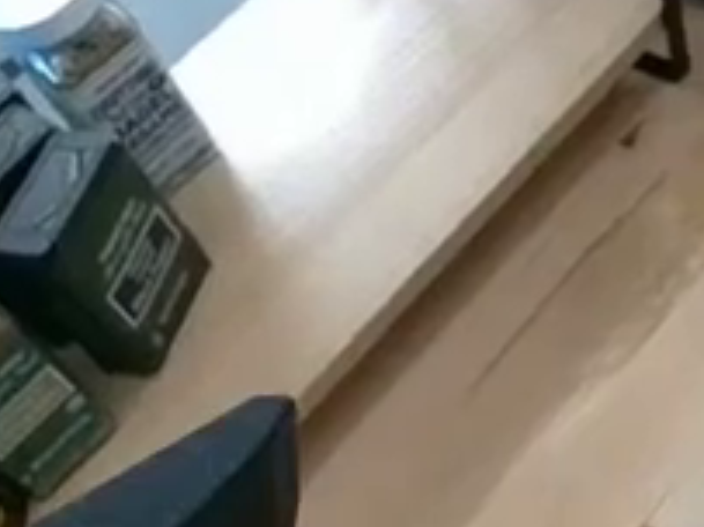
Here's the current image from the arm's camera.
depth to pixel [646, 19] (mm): 471
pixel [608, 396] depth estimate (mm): 422
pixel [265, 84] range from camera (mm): 531
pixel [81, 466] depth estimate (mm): 433
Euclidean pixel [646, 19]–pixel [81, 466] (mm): 293
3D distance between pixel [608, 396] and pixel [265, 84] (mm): 221
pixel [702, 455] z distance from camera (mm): 394
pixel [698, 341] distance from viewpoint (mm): 421
